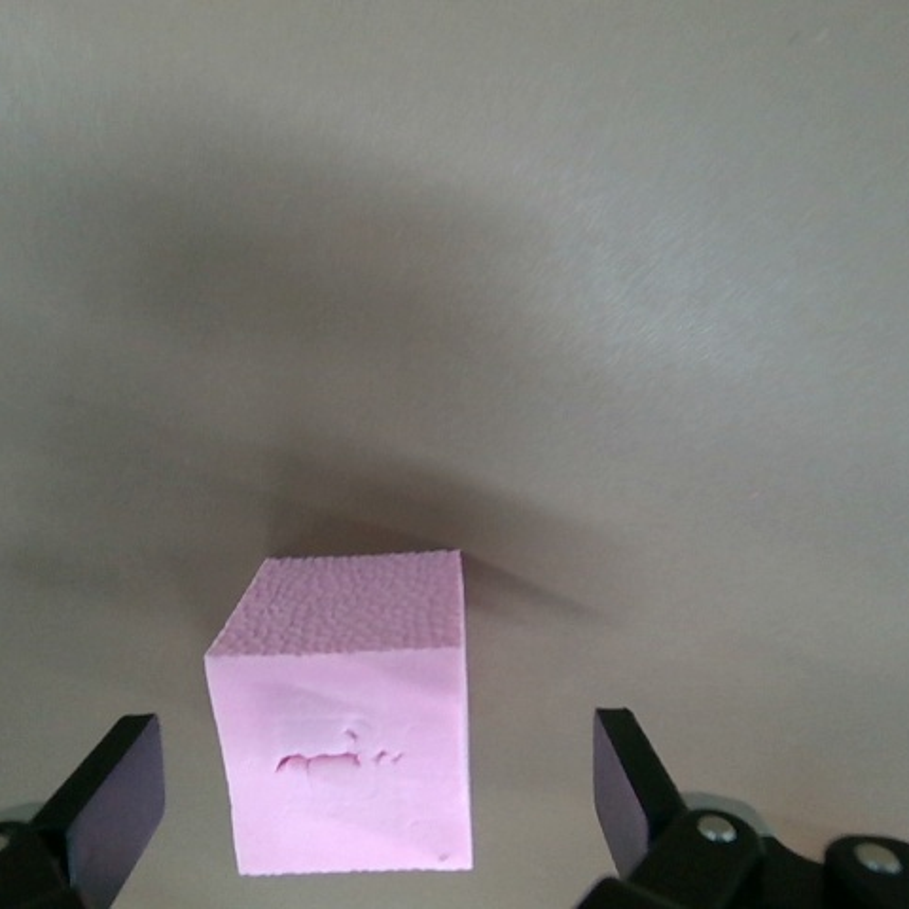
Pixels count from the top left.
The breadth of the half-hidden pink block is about 5 cm.
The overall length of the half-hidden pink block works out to 8 cm.
